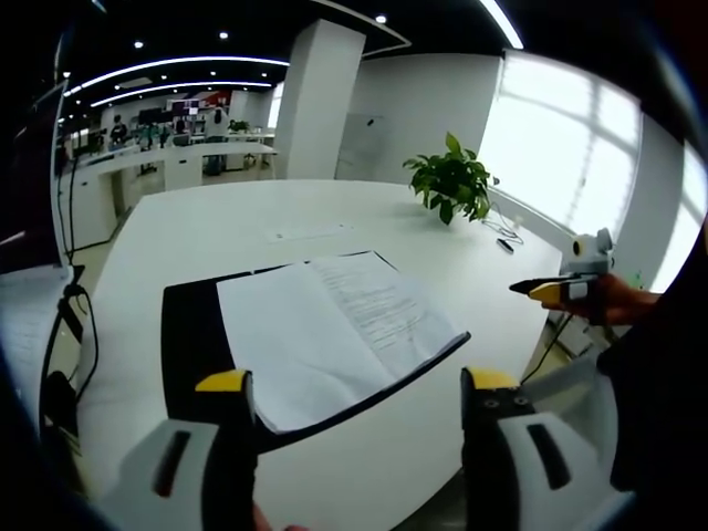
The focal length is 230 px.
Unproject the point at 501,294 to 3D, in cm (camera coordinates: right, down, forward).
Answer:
(39.9, 8.0, 55.2)

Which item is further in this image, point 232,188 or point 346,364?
point 232,188

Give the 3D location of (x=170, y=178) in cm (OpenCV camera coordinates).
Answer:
(-174.7, -81.8, 155.5)

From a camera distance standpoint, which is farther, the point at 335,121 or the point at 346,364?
the point at 335,121

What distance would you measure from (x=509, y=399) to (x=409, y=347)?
288mm

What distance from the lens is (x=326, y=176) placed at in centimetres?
309.6

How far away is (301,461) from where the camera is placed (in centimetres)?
17.7

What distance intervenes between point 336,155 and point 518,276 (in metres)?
2.921

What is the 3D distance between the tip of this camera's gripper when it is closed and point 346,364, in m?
0.196

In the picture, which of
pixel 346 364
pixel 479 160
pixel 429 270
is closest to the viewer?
pixel 346 364

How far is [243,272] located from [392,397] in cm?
34.8

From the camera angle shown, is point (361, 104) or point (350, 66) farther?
point (361, 104)

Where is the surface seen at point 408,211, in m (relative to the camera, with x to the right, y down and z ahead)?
(0.229, -0.239, 0.999)

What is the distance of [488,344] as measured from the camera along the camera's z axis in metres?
0.384

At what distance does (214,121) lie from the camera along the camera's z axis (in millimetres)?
3096

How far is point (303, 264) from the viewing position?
471 mm

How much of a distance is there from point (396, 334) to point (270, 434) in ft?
0.785

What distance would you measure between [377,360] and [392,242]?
1.386 feet

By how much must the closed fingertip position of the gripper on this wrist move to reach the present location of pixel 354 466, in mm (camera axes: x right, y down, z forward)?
(-6, 159, 68)

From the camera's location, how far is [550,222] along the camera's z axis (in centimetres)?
168.2

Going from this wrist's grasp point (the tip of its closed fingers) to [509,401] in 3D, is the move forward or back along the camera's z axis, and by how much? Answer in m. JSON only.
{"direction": "back", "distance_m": 0.054}

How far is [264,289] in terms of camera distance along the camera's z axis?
390mm

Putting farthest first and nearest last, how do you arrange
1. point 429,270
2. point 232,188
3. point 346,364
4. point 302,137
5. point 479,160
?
point 302,137 → point 479,160 → point 232,188 → point 429,270 → point 346,364

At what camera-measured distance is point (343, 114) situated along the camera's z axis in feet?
8.638

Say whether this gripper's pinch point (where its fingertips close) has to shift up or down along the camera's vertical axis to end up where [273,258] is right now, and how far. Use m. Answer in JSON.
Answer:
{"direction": "up", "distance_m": 0.075}

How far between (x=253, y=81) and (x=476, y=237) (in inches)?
299.97

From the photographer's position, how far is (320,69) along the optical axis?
2.032 m
